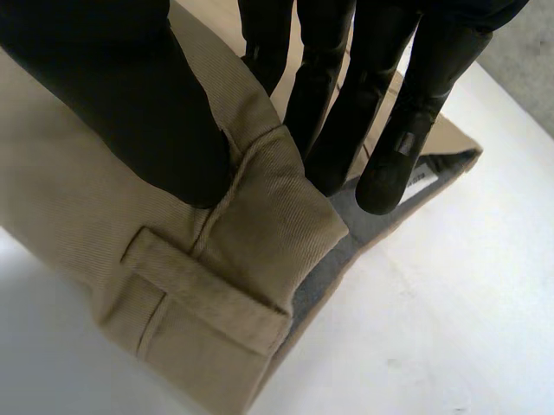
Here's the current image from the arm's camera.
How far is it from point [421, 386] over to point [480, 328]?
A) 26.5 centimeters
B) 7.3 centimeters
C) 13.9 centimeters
B
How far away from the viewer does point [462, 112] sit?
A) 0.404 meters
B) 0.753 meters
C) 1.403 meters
A
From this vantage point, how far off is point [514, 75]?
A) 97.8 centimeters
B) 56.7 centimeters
B
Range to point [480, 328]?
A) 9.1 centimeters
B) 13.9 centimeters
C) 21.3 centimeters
C
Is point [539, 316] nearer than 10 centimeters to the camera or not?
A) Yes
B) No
B
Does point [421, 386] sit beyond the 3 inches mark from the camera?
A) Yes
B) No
A
